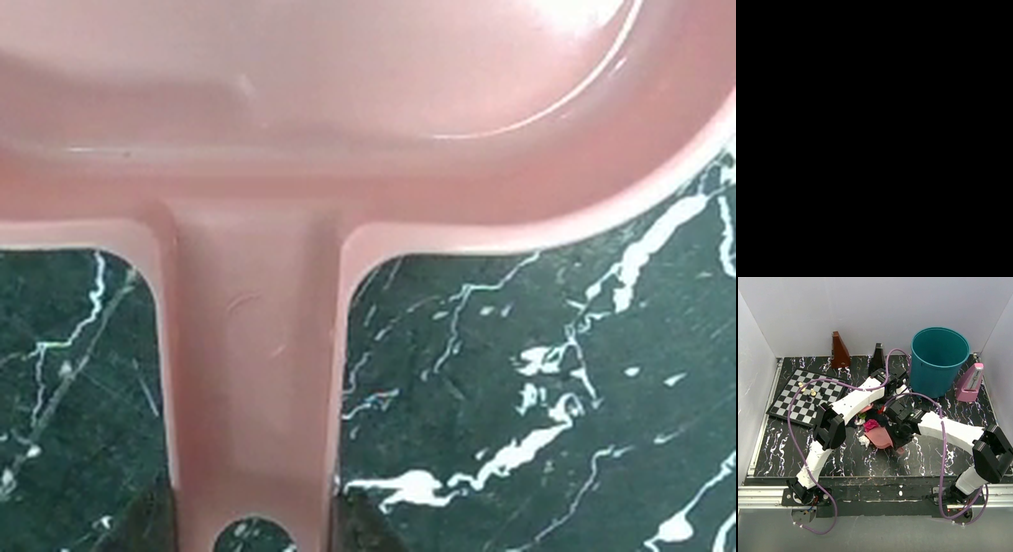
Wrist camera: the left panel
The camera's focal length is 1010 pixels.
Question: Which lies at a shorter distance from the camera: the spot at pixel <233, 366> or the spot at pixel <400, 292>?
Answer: spot at pixel <233, 366>

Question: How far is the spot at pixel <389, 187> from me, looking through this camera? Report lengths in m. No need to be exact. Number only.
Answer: 0.14

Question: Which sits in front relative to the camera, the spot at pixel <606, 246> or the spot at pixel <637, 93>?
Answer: spot at pixel <637, 93>

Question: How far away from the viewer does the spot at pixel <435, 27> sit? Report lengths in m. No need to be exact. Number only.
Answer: 0.15

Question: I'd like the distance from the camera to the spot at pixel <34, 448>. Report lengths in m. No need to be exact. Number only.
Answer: 0.22

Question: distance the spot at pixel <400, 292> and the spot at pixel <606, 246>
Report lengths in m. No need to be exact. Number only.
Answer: 0.04

